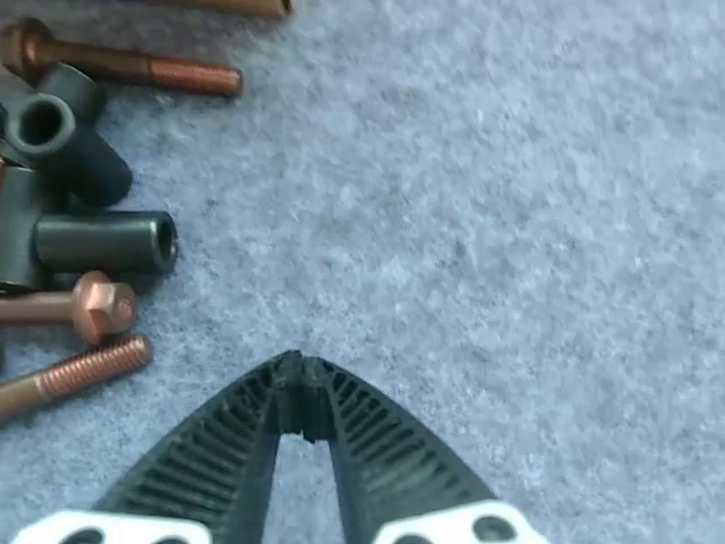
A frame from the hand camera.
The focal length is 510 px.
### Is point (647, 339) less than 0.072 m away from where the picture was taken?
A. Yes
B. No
B

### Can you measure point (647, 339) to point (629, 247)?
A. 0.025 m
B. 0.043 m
A

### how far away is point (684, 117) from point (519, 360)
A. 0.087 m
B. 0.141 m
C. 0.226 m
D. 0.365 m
A

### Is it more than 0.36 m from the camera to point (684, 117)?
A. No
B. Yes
A

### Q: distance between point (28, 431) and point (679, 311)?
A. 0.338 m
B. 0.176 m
B

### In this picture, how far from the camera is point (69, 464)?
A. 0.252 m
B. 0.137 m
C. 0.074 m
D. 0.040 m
B

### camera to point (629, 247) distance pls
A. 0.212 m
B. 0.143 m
B

